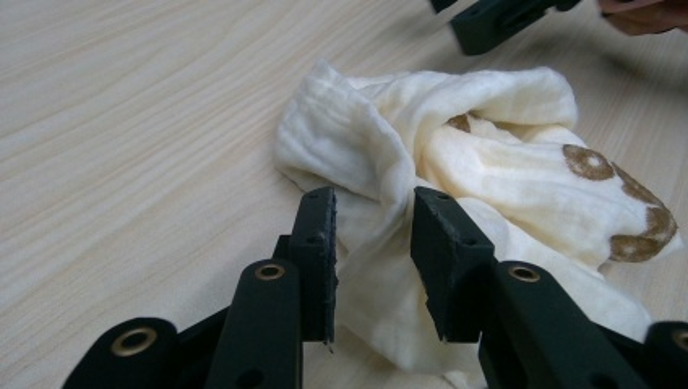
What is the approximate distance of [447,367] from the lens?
0.331ft

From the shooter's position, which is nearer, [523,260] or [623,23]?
[523,260]

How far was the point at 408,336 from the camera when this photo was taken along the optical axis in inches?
3.95

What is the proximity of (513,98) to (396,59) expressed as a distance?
0.355 ft

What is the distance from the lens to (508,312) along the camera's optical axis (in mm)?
62

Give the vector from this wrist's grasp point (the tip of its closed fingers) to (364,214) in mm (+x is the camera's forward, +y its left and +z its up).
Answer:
(24, 2, -1)

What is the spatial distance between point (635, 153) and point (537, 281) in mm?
186

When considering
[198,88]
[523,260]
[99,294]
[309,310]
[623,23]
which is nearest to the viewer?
[309,310]

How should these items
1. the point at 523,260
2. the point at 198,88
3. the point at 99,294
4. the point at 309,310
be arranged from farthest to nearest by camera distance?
the point at 198,88 → the point at 99,294 → the point at 523,260 → the point at 309,310

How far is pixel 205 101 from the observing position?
18.3 cm

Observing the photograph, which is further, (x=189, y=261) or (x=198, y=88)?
(x=198, y=88)

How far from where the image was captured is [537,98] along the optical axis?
13.5 cm

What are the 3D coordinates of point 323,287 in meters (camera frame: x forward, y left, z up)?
(0.074, 0.004, -0.020)

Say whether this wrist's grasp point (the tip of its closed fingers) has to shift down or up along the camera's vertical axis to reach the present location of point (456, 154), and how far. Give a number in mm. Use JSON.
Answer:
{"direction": "up", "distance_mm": 18}

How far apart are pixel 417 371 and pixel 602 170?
8.4cm

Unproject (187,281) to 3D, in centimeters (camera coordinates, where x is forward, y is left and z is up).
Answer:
(13.3, 5.9, -3.3)

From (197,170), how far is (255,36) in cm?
10.6

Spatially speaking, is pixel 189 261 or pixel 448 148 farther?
pixel 189 261

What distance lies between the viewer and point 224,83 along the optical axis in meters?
0.192

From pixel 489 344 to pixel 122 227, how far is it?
0.139 meters

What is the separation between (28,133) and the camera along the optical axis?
16.1 centimetres

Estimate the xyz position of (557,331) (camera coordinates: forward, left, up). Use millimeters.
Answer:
(54, -34, -22)

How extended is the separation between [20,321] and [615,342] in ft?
0.557

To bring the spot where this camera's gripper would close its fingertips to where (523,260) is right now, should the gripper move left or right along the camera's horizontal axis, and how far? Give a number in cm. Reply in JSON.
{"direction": "right", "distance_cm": 3.9}

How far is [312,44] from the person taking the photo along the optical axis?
0.219 meters

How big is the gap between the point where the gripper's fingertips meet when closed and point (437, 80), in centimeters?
5.3

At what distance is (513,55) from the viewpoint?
0.771ft
